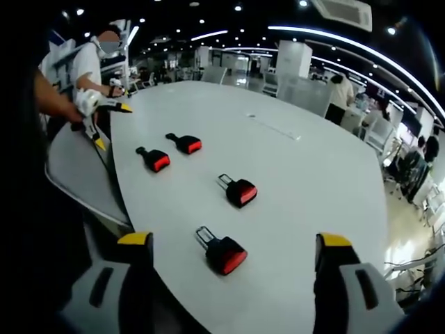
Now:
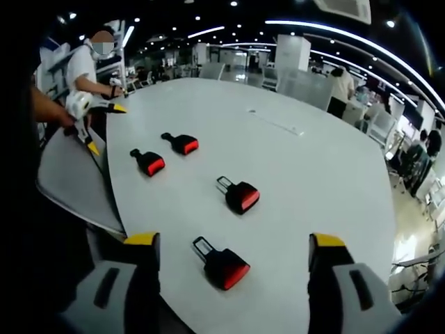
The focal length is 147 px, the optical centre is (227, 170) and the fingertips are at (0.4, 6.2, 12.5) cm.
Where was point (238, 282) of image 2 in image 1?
[237, 267]
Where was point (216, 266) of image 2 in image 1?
[216, 253]
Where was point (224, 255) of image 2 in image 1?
[224, 242]
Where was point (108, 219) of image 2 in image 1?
[115, 211]
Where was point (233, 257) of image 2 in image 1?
[232, 244]
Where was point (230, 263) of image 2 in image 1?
[229, 250]
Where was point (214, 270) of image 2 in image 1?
[214, 256]
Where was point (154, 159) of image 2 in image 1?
[159, 156]
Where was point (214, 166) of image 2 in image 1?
[216, 165]
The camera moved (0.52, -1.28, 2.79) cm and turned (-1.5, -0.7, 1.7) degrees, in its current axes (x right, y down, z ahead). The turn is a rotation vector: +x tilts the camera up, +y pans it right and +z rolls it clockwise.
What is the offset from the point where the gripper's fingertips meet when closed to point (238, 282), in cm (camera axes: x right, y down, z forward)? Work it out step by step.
Match in image 1: (237, 267)
Lens distortion: too large to triangulate
Depth ≈ 16.4 cm
Right of the camera ≈ 1.6 cm
Down from the camera ≈ 15.7 cm
Offset = (right, down, depth) - fingertips = (1.6, 15.7, 16.4) - (0.4, 6.2, 12.5) = (1.2, 9.5, 3.9) cm
Between the fingers? no
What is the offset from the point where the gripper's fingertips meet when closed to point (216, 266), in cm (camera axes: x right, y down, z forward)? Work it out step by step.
Match in image 1: (216, 253)
Lens distortion: too large to triangulate
Depth ≈ 16.4 cm
Right of the camera ≈ -1.5 cm
Down from the camera ≈ 12.6 cm
Offset = (right, down, depth) - fingertips = (-1.5, 12.6, 16.4) - (0.4, 6.2, 12.5) = (-1.9, 6.4, 3.9) cm
Between the fingers? no
